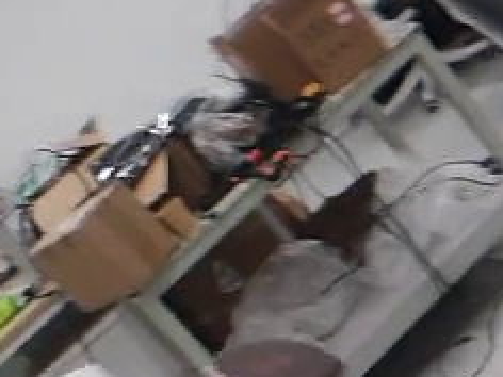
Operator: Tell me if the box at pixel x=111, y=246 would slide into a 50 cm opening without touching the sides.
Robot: yes
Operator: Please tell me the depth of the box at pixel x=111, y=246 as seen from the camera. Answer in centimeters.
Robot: approximately 208.1 cm
